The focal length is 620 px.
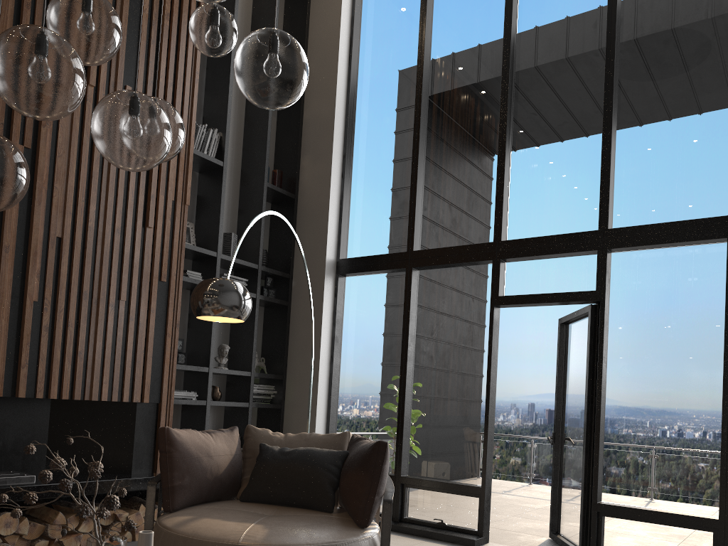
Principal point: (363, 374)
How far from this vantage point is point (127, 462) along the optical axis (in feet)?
15.5

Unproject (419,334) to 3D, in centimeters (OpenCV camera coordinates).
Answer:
(51, -37, 571)

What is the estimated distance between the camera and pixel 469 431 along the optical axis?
17.5 feet

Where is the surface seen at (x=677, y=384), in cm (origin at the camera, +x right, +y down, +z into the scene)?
(224, 7, 443)

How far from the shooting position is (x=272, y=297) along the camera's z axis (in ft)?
20.4

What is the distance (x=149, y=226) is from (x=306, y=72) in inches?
123

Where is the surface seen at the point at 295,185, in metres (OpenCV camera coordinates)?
(-0.70, -1.92, 6.33)

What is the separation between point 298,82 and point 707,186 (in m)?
3.65

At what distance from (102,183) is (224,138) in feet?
4.87

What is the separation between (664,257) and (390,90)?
3146 millimetres

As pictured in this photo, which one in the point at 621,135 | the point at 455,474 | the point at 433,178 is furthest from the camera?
the point at 433,178

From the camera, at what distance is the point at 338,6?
20.4 feet

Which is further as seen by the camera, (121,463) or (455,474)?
(455,474)

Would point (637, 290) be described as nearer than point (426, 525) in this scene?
Yes

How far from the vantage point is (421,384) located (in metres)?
5.65

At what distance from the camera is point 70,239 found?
427 cm

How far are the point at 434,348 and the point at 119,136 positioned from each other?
403 centimetres

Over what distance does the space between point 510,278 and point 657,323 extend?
4.02 ft

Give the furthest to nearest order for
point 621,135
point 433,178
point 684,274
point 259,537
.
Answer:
point 433,178 > point 621,135 > point 684,274 > point 259,537

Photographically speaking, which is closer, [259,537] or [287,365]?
[259,537]

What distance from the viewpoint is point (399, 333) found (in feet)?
19.1

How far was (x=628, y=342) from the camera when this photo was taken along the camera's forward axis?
15.2 feet

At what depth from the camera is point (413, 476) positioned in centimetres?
563
